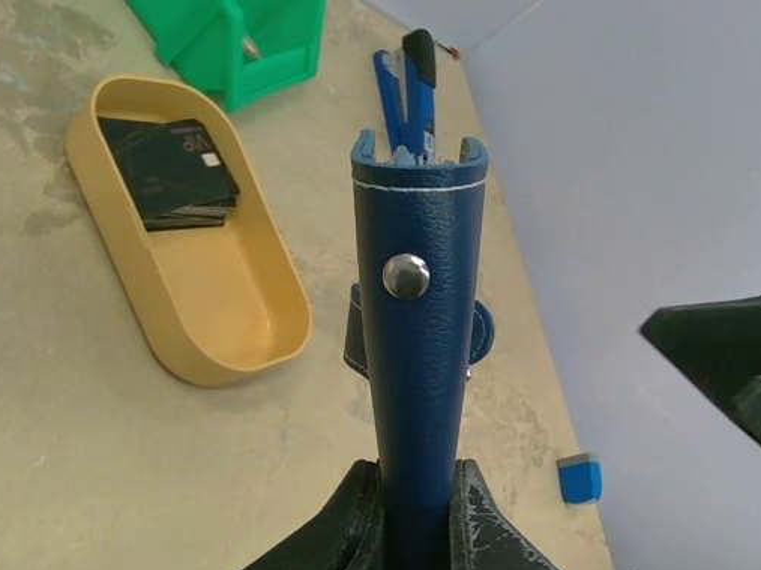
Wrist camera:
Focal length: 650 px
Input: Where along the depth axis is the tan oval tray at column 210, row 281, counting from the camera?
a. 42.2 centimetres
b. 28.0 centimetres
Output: a. 42.2 centimetres
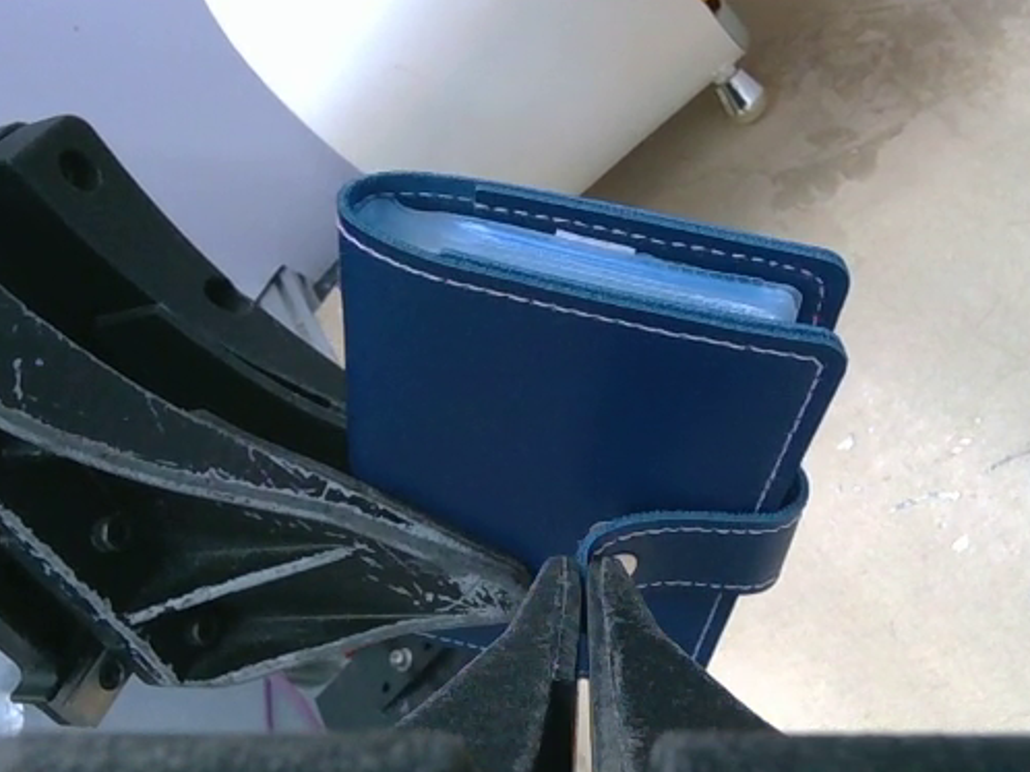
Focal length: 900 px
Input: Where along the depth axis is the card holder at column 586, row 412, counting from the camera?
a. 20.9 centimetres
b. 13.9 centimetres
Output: b. 13.9 centimetres
